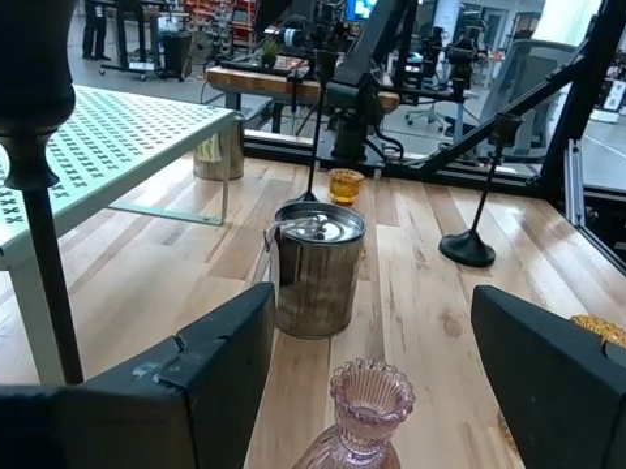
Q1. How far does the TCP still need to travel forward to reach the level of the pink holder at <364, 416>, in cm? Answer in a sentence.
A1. The axial distance from the jaws to the pink holder at <364, 416> is 5.4 centimetres.

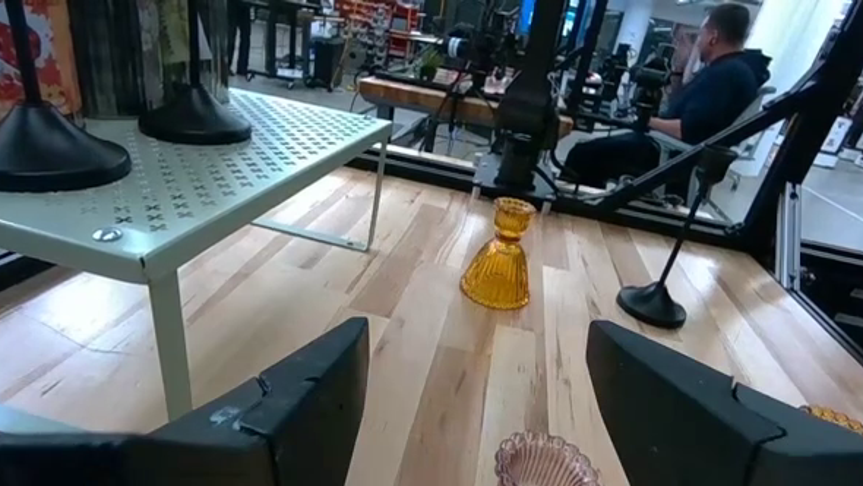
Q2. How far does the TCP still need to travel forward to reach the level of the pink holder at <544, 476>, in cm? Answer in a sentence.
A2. The axial distance from the jaws to the pink holder at <544, 476> is 5.1 centimetres.

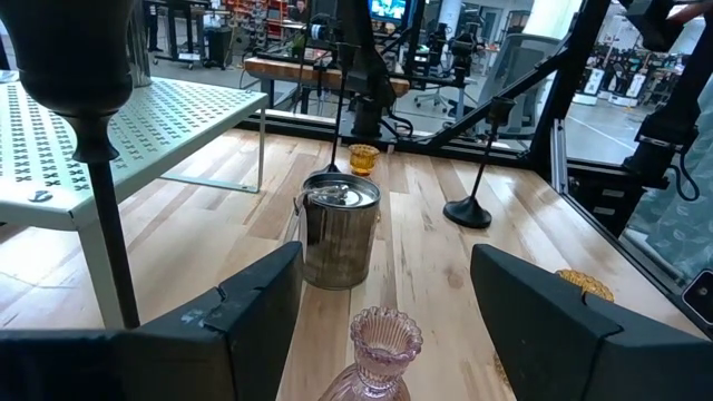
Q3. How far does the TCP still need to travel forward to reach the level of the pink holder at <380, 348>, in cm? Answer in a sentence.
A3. The axial distance from the jaws to the pink holder at <380, 348> is 6.7 centimetres.

